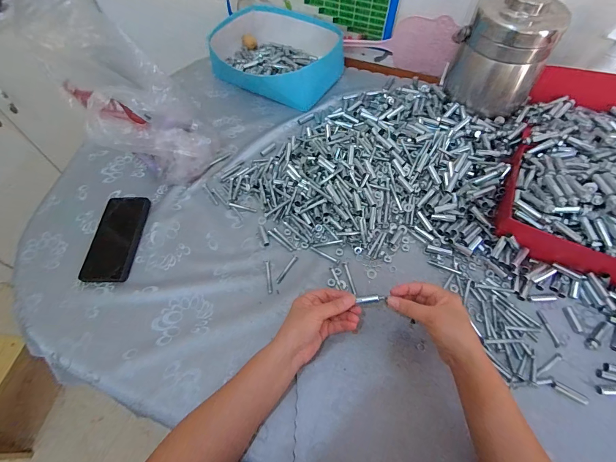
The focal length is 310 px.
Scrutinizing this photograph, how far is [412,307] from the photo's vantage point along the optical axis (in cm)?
40.7

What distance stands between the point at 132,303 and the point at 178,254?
0.331ft

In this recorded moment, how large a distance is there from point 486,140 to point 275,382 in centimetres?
56.5

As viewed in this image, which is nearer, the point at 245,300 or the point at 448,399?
the point at 448,399

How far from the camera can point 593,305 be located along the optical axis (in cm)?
47.4

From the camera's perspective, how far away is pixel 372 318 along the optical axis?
47.2 centimetres

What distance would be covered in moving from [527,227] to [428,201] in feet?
0.50

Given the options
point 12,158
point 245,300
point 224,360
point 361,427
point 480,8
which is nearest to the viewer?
point 361,427

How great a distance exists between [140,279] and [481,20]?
28.69 inches

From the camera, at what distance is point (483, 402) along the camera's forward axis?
34.5 cm

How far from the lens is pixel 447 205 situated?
0.55 m

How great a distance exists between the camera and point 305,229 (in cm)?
55.0

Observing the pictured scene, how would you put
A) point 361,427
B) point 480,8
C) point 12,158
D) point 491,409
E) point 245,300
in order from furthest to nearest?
point 12,158 → point 480,8 → point 245,300 → point 361,427 → point 491,409

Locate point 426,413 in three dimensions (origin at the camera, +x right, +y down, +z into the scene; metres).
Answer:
(0.154, 0.237, 0.407)

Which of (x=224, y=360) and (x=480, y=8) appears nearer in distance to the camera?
(x=224, y=360)

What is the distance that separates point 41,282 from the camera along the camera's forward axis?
1.658 ft

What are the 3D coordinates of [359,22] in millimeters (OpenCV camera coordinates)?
(126, -507, 763)

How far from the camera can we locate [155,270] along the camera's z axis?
51.8 centimetres

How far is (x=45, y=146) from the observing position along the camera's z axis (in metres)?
1.12

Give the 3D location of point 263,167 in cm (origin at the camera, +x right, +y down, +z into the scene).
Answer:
(-8.9, -12.5, 62.3)

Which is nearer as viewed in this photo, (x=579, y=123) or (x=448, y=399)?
(x=448, y=399)

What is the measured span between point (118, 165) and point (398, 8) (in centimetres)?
70.2

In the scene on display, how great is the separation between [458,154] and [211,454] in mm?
602
